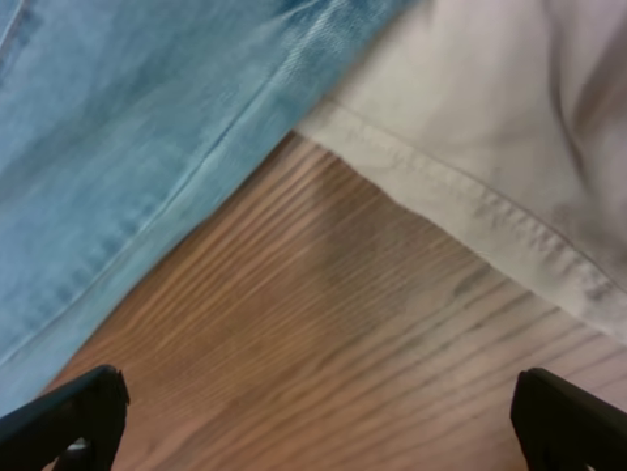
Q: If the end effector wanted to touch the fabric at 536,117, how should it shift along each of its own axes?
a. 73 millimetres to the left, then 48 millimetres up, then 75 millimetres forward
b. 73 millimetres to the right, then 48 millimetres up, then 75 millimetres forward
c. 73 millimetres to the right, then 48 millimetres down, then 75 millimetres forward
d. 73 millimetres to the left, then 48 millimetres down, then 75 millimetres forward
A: b
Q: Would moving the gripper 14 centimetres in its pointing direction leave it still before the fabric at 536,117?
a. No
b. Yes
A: a
